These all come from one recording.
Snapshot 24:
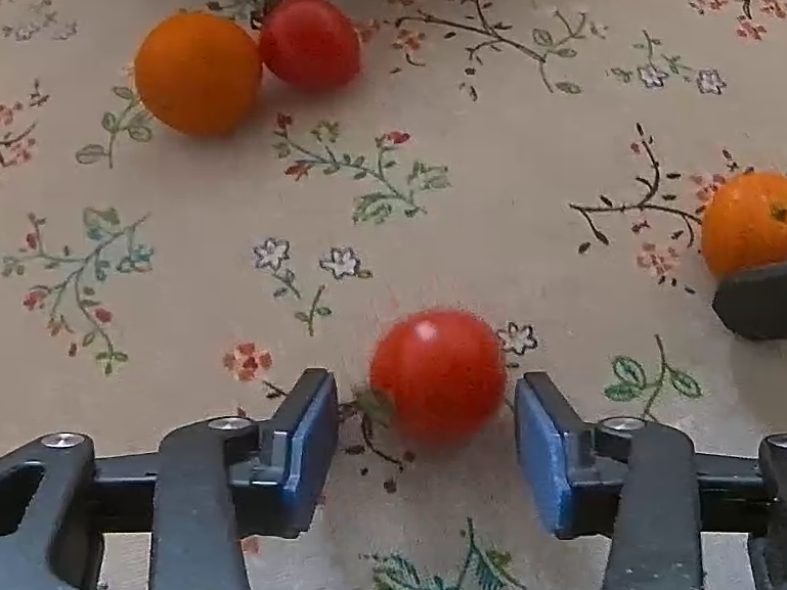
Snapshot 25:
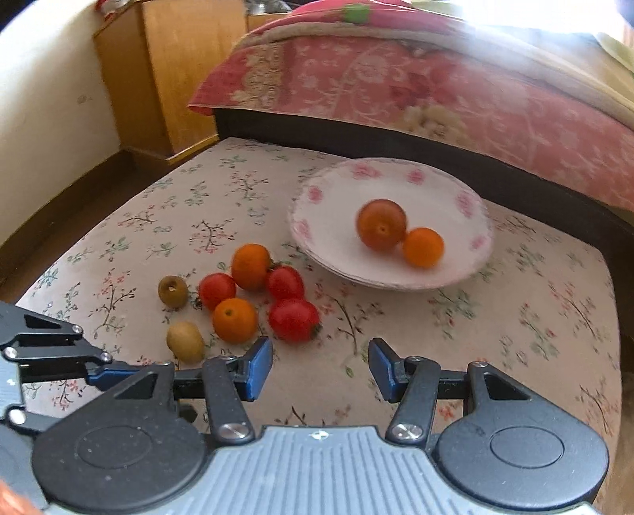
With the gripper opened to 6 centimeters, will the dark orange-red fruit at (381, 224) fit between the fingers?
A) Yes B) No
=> A
